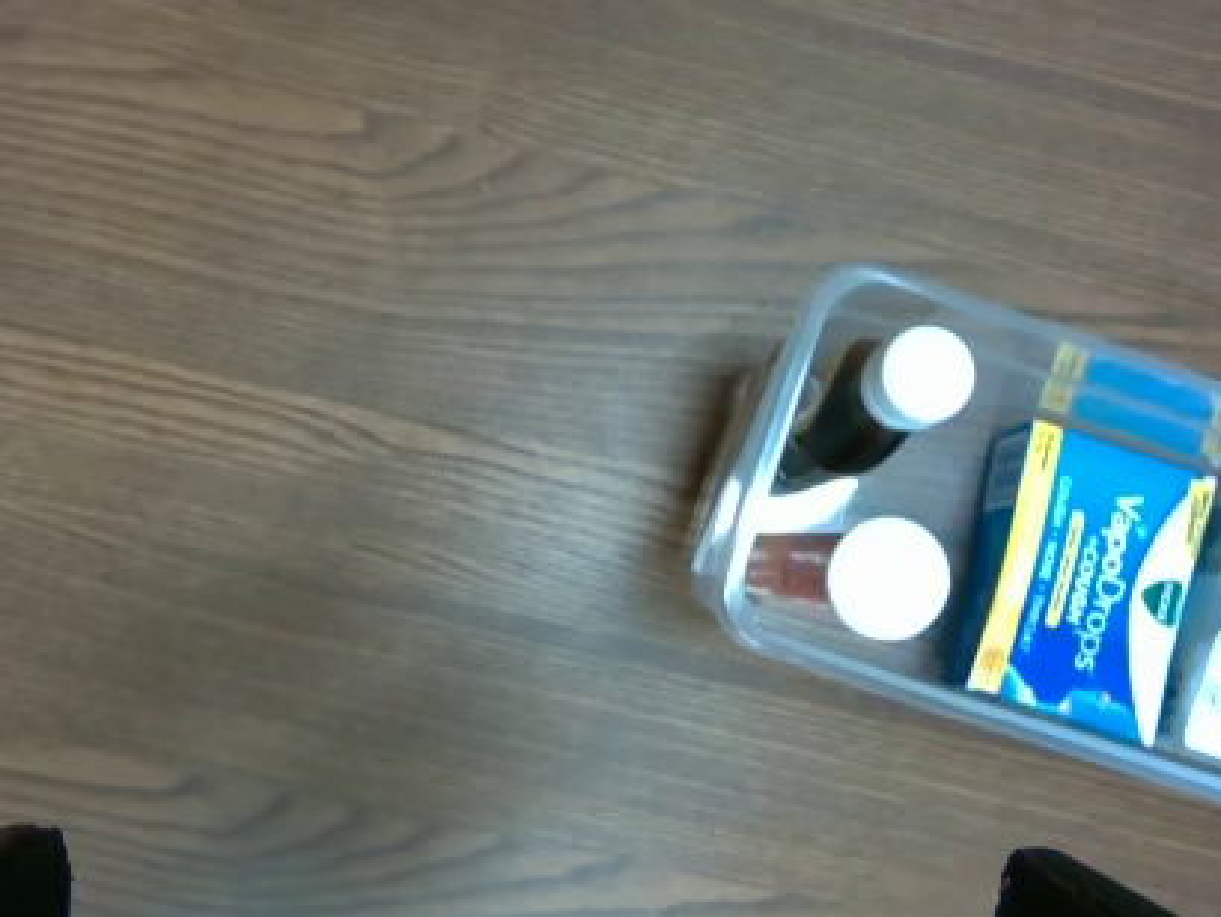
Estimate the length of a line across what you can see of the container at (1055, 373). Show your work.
True span ≈ 14.6 cm
Opposite edges: (1066, 755), (1189, 372)
Span in the image = √((1189 - 1066)² + (755 - 372)²) = 402 px
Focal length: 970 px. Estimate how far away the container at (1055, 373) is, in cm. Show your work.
Distance = focal length × true span / span in the image = 970 × 14.6 / 402 = 35.2 cm
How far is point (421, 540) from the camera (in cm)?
40.2
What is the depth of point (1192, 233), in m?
0.427
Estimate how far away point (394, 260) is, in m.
0.404
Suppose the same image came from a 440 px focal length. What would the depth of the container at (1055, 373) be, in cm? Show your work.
Distance = focal length × true span / span in the image = 440 × 14.6 / 402 = 16.0 cm
